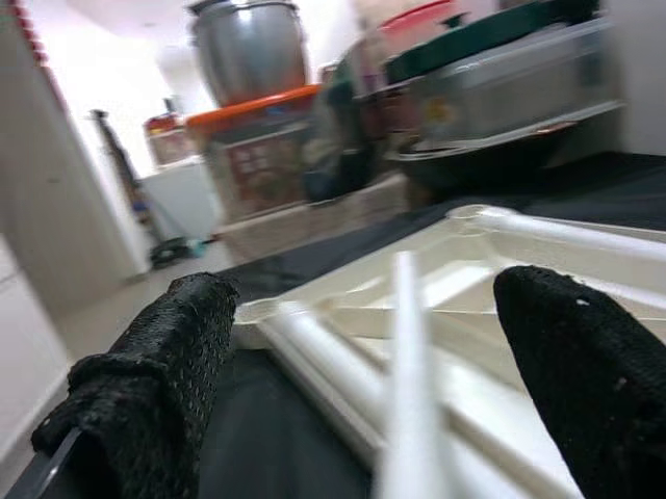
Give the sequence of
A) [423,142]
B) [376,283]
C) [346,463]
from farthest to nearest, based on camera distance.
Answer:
[423,142]
[376,283]
[346,463]

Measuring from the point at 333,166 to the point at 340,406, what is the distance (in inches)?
33.27

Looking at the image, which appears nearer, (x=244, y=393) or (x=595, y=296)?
(x=595, y=296)

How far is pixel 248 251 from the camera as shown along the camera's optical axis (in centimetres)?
110.5

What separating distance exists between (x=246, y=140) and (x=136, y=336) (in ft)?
3.438

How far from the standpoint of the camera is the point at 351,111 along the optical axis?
1105 millimetres

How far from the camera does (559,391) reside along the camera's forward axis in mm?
77

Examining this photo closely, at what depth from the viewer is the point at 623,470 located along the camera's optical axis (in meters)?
0.062

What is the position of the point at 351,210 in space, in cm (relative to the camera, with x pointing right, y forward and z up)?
(3.0, 110.9, 10.4)

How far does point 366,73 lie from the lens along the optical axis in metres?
1.117

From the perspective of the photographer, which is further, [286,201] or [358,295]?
[286,201]

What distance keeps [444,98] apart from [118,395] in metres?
0.842

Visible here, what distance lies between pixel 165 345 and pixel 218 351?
0.079 feet

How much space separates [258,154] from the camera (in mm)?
1067

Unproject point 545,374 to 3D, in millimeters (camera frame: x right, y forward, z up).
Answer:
(39, 81, -24)

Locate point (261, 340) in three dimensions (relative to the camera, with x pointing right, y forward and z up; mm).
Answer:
(-83, 458, -96)

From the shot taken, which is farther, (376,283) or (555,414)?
(376,283)

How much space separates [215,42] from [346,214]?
535 mm

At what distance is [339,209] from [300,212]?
102mm

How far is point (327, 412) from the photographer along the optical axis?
13.20 inches

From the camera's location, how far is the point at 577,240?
17.30 inches

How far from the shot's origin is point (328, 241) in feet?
2.517

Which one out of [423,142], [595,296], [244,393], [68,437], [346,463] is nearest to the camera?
[68,437]
